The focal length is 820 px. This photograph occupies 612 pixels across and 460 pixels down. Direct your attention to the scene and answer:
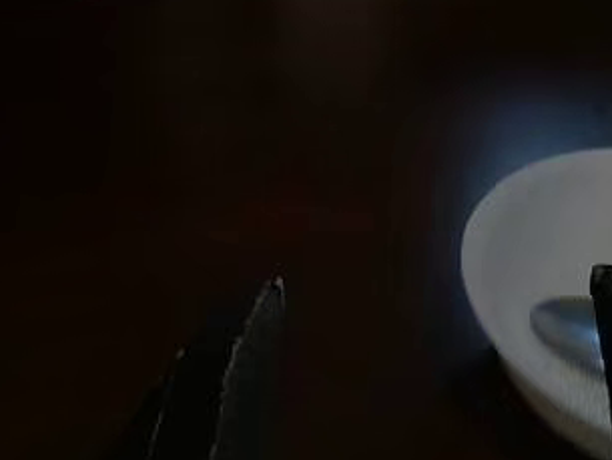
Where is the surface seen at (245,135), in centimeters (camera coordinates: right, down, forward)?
(-2.9, -4.5, 39.7)

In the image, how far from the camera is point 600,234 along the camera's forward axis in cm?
29.4

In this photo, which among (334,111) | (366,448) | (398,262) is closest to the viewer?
(366,448)

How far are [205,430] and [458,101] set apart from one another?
1.193ft

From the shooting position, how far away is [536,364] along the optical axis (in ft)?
0.804

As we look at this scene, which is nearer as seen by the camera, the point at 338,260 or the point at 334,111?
the point at 338,260

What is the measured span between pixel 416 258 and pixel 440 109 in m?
0.119

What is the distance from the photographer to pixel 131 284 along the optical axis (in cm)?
31.6

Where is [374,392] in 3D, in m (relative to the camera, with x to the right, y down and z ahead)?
(0.022, 0.054, 0.272)

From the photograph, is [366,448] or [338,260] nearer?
[366,448]

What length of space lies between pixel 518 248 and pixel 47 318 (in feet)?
0.558

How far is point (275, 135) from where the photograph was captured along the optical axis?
0.397 metres

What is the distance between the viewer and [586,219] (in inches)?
11.53

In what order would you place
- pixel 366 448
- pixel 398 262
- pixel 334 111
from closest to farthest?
pixel 366 448, pixel 398 262, pixel 334 111

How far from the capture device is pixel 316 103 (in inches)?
16.55

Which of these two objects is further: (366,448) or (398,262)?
(398,262)

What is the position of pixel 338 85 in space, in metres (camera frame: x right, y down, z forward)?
(0.017, -0.077, 0.433)

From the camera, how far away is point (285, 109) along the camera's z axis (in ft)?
1.362

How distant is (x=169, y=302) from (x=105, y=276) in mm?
30

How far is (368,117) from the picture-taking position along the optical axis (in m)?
0.410

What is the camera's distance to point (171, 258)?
0.327 metres

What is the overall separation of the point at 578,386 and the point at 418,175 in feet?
0.460

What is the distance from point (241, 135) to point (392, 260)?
11.3 centimetres
